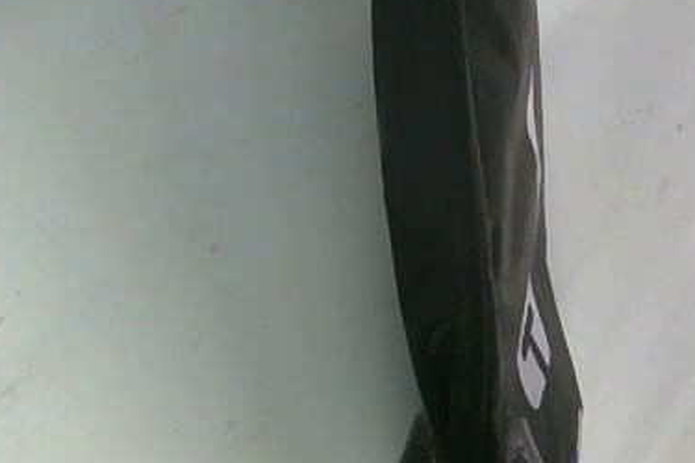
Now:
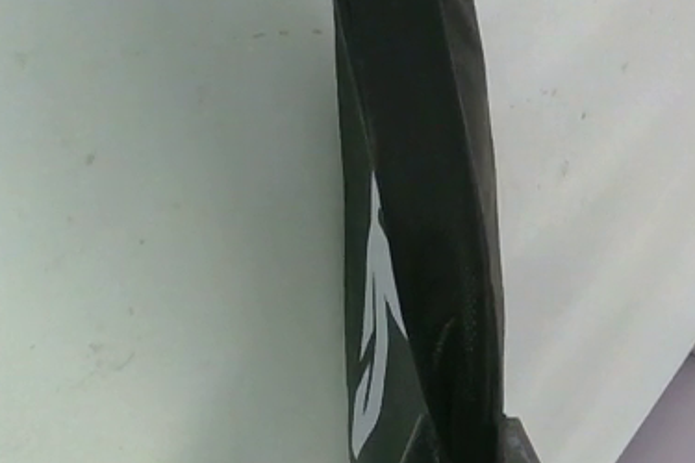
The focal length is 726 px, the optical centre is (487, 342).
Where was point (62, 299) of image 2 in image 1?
[195, 383]
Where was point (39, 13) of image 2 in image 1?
[159, 119]
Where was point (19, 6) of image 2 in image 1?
[141, 115]
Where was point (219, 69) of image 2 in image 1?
[324, 142]
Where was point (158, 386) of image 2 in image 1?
[287, 454]
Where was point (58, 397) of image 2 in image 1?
out of view
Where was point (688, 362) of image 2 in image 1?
out of view
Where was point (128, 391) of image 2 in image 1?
out of view
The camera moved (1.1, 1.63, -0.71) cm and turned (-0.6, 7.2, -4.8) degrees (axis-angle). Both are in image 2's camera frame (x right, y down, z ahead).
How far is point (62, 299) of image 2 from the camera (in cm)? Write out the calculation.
Match in image 1: (195, 383)
Lens distortion: small
Corrected for the turn = (195, 383) rotated by (0.6, -7.2, 4.8) degrees = (81, 348)
Disparity in y = 348 - 299 = 49 px
Pixels from centre = 348 - 342 = 6 px
Depth = (focal length * move down - pixels from centre * move ahead) / disparity = (726 * 1.63 - 6 * (-0.71)) / 49 = (1183.38 - (-4.26)) / 49 = 1187.64 / 49 = 24.2 cm
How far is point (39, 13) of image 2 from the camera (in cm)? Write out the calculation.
Match in image 1: (159, 119)
Lens distortion: small
Corrected for the turn = (159, 119) rotated by (0.6, -7.2, 4.8) degrees = (63, 63)
Disparity in y = 63 - 13 = 50 px
Pixels from centre = 63 - 342 = -279 px
Depth = (focal length * move down - pixels from centre * move ahead) / disparity = (726 * 1.63 - (-279) * (-0.71)) / 50 = (1183.38 - 198.09) / 50 = 985.29 / 50 = 19.7 cm
